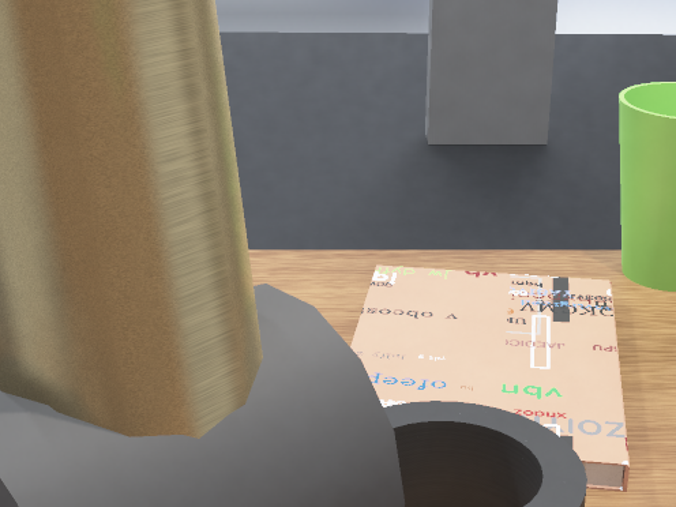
the surface at (77, 224) distance from lens (cm) ... 28.8
the book at (503, 353)–the surface at (199, 179) distance (cm) ... 39.8
distance between the surface at (23, 11) and the surface at (648, 333) (cm) ... 52.6
estimated 3D distance, the surface at (406, 312) to the surface at (77, 224) (cm) ... 44.5
the book at (503, 353) range from camera (cm) ... 67.4
the surface at (23, 11) camera depth (cm) ... 27.6
the surface at (199, 179) observed depth (cm) ... 30.1
the surface at (648, 333) z-depth (cm) ... 73.0
